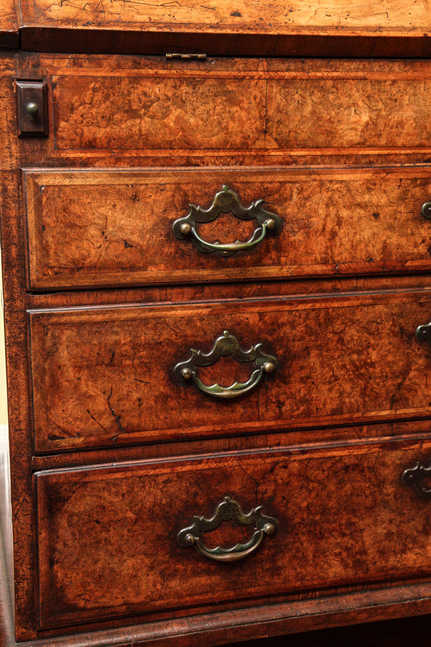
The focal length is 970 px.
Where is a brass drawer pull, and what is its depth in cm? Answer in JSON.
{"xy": [226, 206], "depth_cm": 95.2}
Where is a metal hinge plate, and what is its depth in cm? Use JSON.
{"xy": [187, 57], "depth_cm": 93.0}
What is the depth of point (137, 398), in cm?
96.1
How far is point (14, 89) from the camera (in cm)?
90.1
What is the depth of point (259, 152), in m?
0.963
